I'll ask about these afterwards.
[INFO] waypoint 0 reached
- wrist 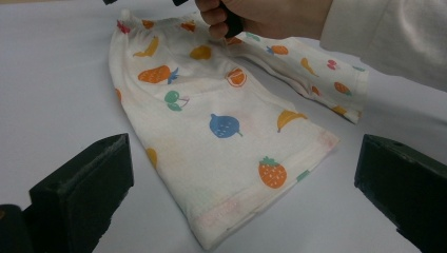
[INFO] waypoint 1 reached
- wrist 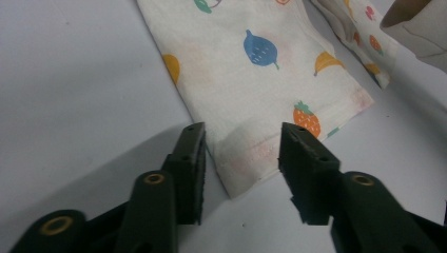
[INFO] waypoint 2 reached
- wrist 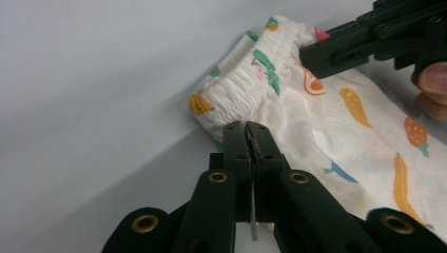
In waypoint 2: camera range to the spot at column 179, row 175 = 105mm
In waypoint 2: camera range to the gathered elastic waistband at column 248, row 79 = 102mm
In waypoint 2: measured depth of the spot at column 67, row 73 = 110mm
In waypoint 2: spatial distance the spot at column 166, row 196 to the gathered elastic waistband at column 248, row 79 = 63mm
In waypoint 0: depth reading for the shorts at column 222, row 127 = 202mm
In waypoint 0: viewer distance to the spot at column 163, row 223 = 137mm
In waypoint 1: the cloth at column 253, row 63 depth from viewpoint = 150mm
